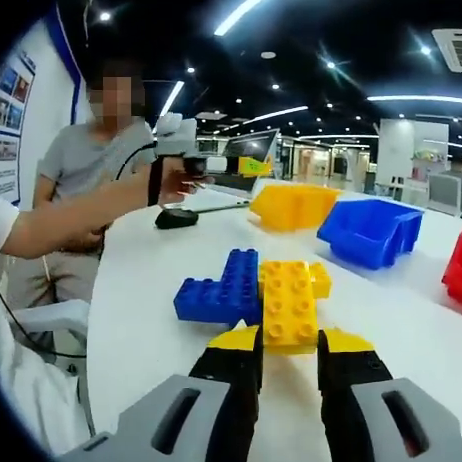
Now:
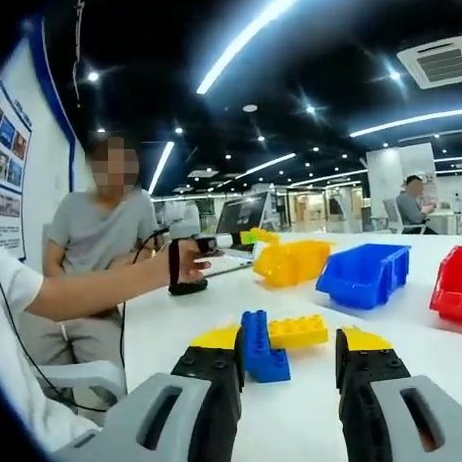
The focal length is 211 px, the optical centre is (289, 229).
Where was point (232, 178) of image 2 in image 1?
[240, 123]
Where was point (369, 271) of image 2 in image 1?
[378, 227]
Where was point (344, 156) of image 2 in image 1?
[357, 118]
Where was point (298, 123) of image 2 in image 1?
[315, 77]
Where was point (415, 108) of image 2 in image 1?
[440, 88]
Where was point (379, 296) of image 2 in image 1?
[386, 257]
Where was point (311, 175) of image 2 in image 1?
[320, 131]
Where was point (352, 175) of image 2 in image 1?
[362, 138]
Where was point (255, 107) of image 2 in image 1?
[273, 54]
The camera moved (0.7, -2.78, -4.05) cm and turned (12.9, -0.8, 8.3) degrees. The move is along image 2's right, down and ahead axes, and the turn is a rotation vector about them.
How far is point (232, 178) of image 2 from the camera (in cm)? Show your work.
In image 1: (240, 123)
Lens distortion: too large to triangulate
Estimated depth ≈ 517.7 cm
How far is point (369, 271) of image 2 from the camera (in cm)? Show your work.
In image 1: (378, 227)
Lens distortion: too large to triangulate
Estimated depth ≈ 42.6 cm
